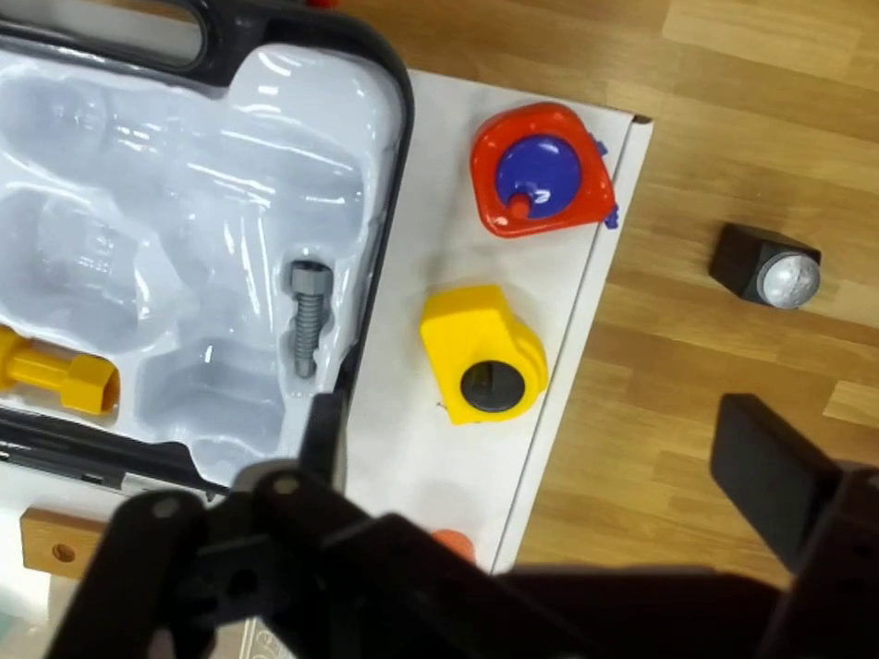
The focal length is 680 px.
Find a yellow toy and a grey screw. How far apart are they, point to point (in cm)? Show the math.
Yellow toy: pixel (486, 354), depth ≈ 31.1 cm
Grey screw: pixel (310, 274), depth ≈ 28.4 cm
Difference in the image plane ≈ 8.4 cm
Depth difference = 31.1 − 28.4 = 2.7 cm
Straight-line distance = √(difference in the image plane² + depth difference²) = √(8.4² + 2.7²) = 8.8 cm
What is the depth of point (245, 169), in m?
0.30
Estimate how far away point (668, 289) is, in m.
0.45
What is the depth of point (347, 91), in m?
0.26
